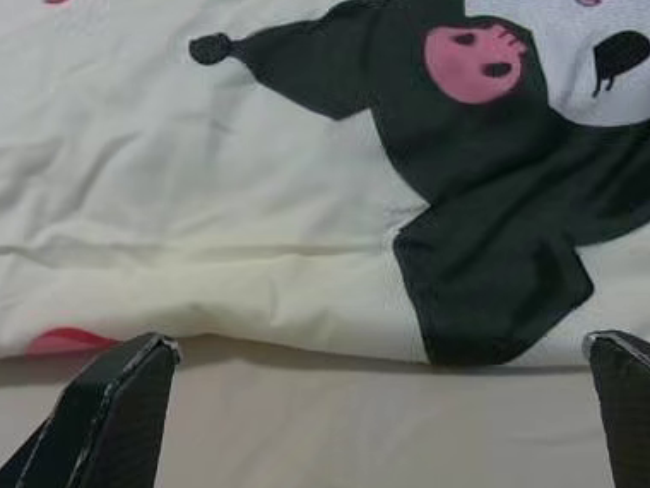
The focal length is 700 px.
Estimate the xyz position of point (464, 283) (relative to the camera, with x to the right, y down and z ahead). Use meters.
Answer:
(0.050, 0.015, 0.251)

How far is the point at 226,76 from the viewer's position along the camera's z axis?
0.951ft

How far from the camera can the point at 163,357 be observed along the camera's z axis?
106mm

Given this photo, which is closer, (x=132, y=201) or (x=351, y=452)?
(x=351, y=452)

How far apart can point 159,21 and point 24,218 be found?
0.105 meters

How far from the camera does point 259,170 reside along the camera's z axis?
0.272 m

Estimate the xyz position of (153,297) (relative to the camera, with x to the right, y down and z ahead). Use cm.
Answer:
(-6.3, 2.0, 25.9)

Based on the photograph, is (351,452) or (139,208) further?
(139,208)

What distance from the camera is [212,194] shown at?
0.890 ft

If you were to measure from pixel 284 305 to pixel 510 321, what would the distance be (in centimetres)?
8.0

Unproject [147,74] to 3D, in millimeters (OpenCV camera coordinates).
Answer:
(-73, -69, 294)

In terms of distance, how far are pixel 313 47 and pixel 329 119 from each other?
0.120 ft

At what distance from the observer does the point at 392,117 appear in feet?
0.894

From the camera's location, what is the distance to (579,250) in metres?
0.251

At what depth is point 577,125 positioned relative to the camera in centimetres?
26.1

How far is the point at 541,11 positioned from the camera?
284 millimetres

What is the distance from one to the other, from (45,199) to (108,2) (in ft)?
0.352

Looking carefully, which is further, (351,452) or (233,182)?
(233,182)

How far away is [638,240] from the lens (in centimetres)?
24.9

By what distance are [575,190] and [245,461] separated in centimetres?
15.3

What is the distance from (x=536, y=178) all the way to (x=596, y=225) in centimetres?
2.7
